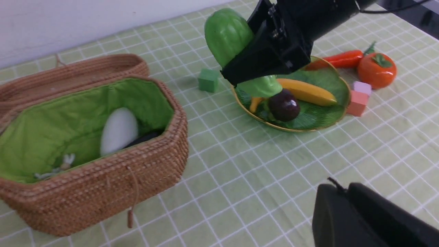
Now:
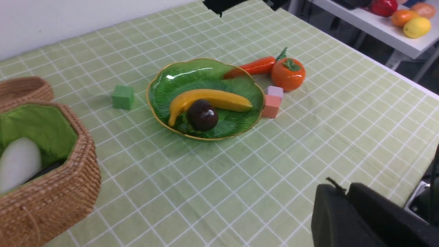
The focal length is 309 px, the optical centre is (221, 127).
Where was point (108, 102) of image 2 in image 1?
[195, 83]
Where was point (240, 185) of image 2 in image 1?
[319, 179]
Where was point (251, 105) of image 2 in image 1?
[335, 99]
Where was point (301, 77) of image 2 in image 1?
[392, 74]
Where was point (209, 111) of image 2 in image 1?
[291, 101]
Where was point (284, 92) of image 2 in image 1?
[372, 89]
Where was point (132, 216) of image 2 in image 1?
[214, 192]
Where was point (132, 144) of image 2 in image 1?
[215, 125]
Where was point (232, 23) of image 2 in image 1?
hidden
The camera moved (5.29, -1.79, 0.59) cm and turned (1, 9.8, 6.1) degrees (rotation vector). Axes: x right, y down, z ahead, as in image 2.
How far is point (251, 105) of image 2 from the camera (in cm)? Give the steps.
Match in image 1: (335, 99)
Lens distortion: small
With the camera's turn undone = (335, 99) rotated by (-1, -9.8, -6.1) degrees = (275, 97)
Shift in x = 275 - 251 = 24 px
Pixels from centre = 275 - 221 = 54 px
Depth = (focal length * move right - pixels from centre * move ahead) / shift = (309 * 5.29 - 54 * 0.59) / 24 = (1634.61 - 31.86) / 24 = 1602.75 / 24 = 66.8 cm
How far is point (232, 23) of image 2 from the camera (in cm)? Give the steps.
Match in image 1: hidden, so can't triangulate
Depth by eye: about 96.9 cm
